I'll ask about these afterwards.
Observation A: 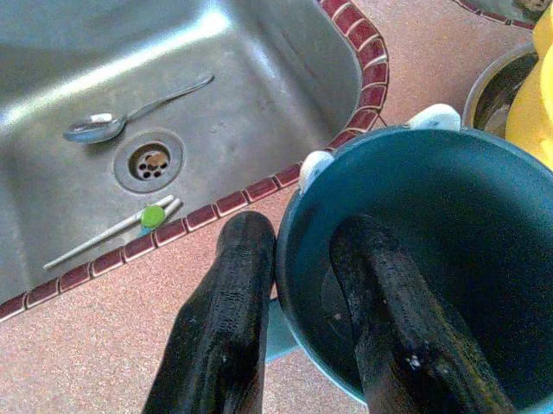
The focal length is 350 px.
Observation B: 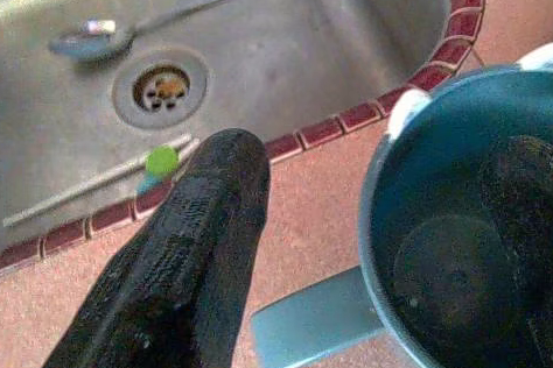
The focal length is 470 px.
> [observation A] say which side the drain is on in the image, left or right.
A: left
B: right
A
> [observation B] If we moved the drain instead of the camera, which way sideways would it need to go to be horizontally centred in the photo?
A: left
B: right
B
